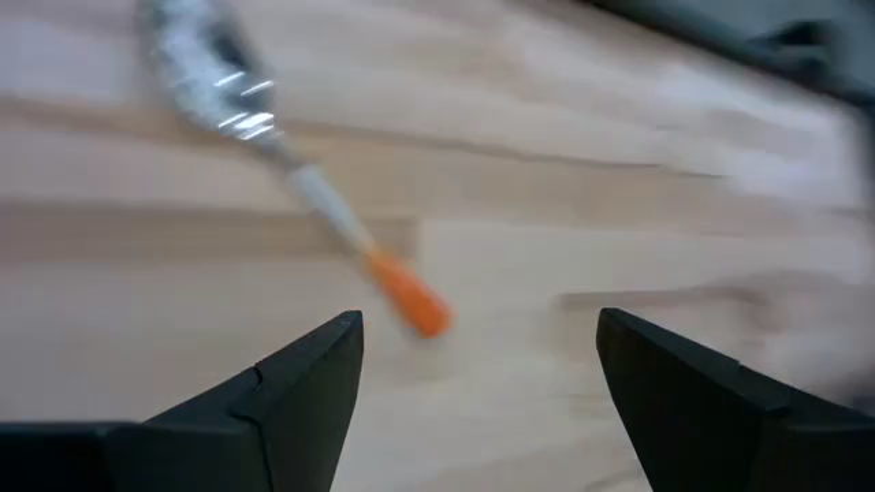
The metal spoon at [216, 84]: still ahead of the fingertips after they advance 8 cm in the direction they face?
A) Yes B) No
A
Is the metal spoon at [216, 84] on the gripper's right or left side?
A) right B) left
B
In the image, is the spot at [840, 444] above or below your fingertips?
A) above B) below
B
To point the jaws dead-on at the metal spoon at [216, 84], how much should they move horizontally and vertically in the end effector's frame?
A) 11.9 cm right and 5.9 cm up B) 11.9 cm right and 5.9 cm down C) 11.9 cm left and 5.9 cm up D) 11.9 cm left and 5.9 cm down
C
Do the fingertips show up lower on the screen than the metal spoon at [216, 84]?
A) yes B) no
A
